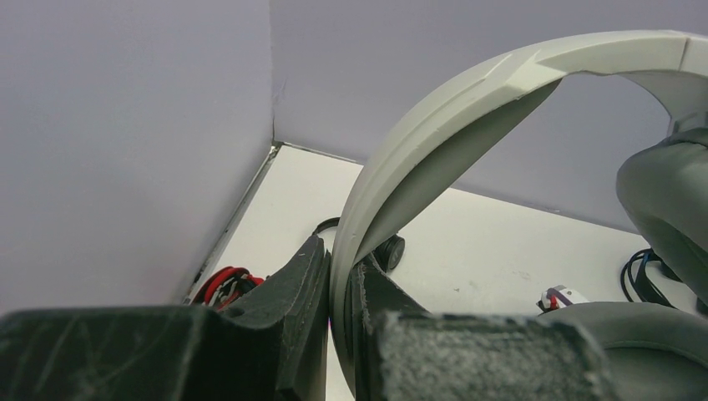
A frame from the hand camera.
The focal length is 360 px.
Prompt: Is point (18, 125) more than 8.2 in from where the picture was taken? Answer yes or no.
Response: yes

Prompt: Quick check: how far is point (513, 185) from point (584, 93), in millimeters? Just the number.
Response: 251

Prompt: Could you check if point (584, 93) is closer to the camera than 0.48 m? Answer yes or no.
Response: no

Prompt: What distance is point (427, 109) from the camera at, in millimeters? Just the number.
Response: 97

